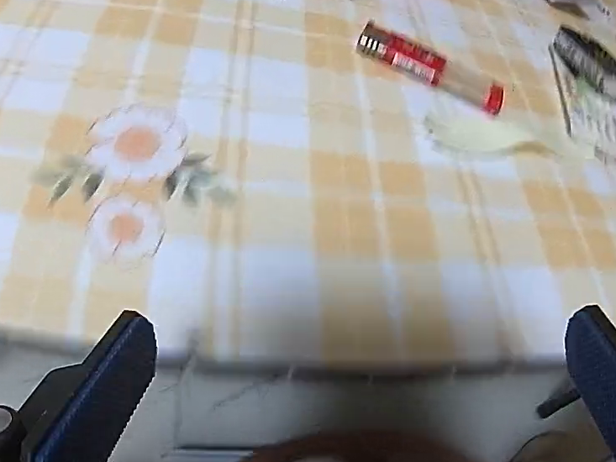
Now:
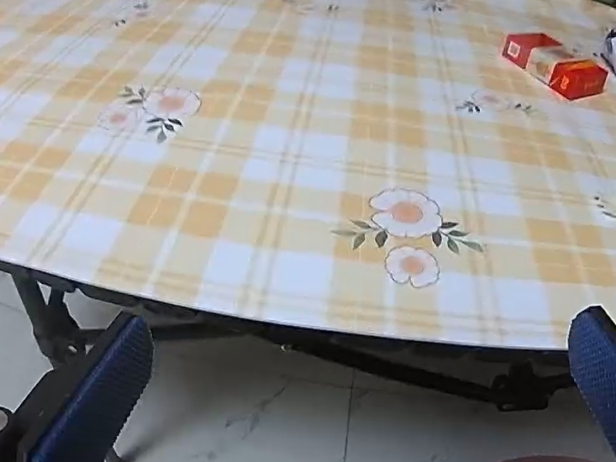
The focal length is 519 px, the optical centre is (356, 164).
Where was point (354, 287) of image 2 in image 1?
[39, 262]
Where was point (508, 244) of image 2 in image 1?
[277, 192]
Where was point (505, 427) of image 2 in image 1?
hidden
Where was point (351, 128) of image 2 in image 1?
[102, 21]
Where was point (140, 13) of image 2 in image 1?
out of view
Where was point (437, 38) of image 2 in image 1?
out of view
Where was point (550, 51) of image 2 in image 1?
out of view
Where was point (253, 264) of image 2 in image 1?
out of view
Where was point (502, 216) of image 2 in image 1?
[278, 147]
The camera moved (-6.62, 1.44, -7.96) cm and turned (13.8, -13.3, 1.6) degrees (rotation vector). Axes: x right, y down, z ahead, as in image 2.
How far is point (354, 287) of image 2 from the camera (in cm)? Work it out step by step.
In image 1: (39, 262)
Lens distortion: too large to triangulate
Estimated depth: about 23.1 cm
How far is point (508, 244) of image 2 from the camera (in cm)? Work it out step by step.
In image 1: (277, 192)
Lens distortion: too large to triangulate
Estimated depth: about 26.9 cm
